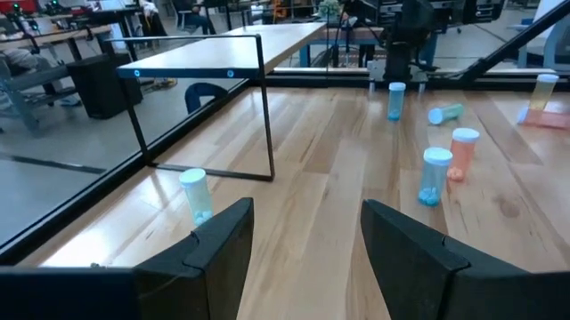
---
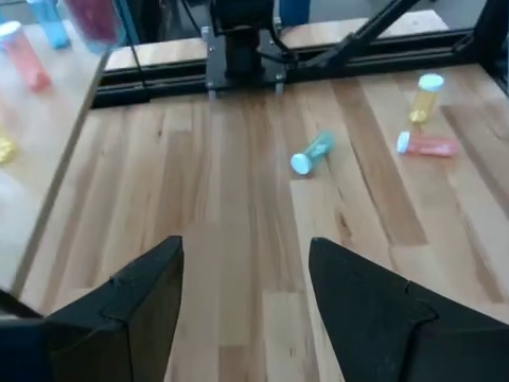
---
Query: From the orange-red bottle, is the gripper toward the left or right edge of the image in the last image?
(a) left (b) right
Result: a
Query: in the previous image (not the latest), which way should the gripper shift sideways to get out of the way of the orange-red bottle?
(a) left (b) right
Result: a
